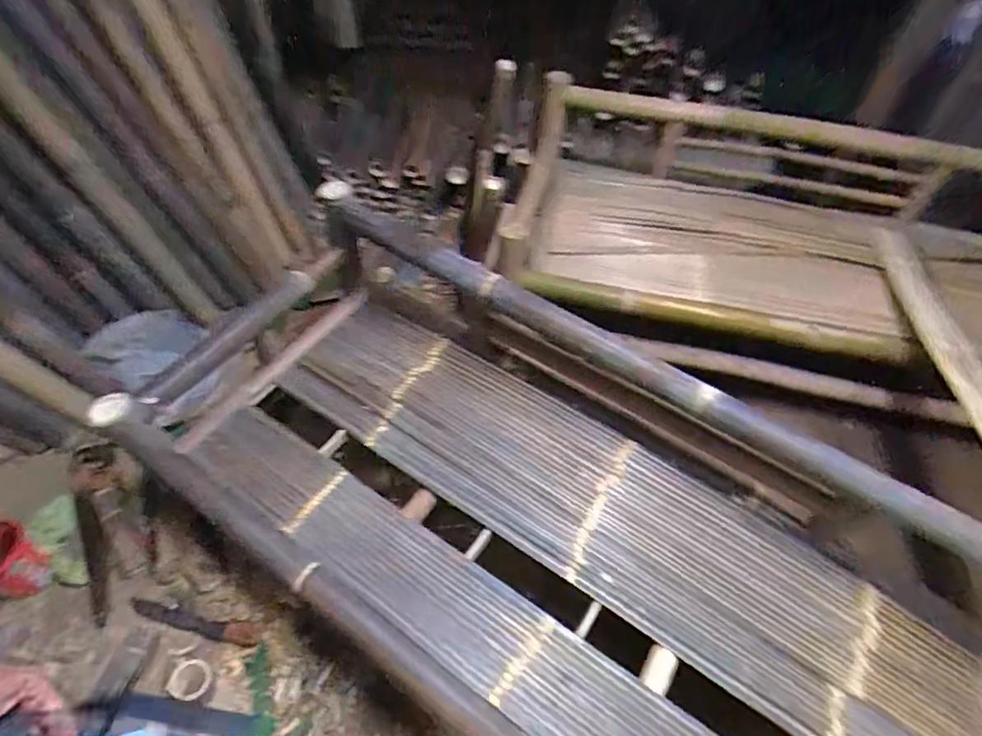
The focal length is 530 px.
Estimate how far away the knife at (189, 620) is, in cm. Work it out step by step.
Edge pixels: (134, 609), (262, 636)
Physical span across the line of sight ≈ 31.1 cm
Span in pixels = √((262 − 134)² + (636 − 609)²) = 131 px
Distance = focal length × physical span ÷ span in pixels = 530 × 31.1 ÷ 131 = 125.8 cm
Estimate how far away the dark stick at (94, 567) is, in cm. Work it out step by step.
Edge pixels: (84, 493), (105, 625)
Physical span across the line of sight ≈ 34.0 cm
Span in pixels = √((105 − 84)² + (625 − 493)²) = 134 px
Distance = focal length × physical span ÷ span in pixels = 530 × 34.0 ÷ 134 = 134.5 cm
